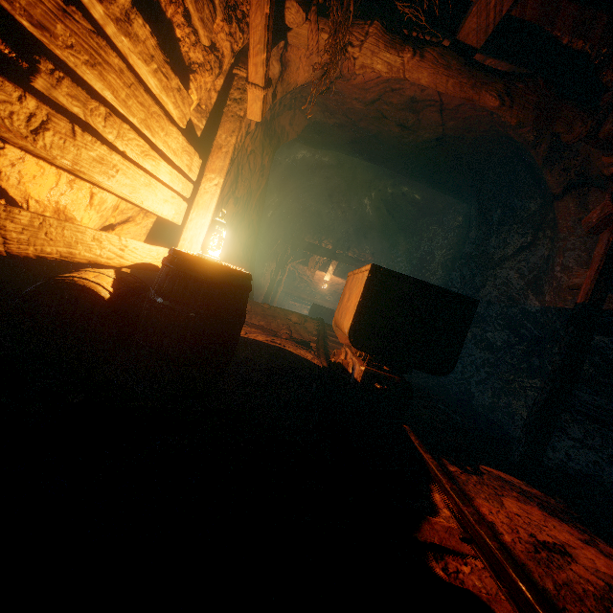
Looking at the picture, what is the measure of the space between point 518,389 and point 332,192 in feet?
23.9

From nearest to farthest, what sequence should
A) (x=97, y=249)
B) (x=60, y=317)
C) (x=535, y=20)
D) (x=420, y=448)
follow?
(x=60, y=317), (x=97, y=249), (x=420, y=448), (x=535, y=20)

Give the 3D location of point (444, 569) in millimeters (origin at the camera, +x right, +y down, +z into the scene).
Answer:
(665, 1263, 1473)

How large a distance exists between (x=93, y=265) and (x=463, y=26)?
443 centimetres

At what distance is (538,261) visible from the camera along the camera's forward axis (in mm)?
5039

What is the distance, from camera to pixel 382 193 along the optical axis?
29.5ft

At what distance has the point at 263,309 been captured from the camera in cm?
687

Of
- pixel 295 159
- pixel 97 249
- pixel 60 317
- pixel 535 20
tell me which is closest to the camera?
pixel 60 317

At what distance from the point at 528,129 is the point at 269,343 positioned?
4784 mm

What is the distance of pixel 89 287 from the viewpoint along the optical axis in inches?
74.9

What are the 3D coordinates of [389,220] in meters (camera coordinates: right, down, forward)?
(2.76, -2.86, 10.22)

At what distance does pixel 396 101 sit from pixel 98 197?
15.7 ft

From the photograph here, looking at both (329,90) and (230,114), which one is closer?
(230,114)

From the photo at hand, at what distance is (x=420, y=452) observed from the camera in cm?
253

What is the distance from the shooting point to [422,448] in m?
2.54

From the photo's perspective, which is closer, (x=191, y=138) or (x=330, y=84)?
(x=191, y=138)

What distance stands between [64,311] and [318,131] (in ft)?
21.5

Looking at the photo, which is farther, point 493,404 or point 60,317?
point 493,404

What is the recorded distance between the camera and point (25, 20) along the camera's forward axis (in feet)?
4.27

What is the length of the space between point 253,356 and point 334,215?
27.0ft

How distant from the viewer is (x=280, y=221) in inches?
432

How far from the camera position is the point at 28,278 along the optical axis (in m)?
2.31

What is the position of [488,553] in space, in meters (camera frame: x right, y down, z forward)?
(0.94, 1.27, 1.58)
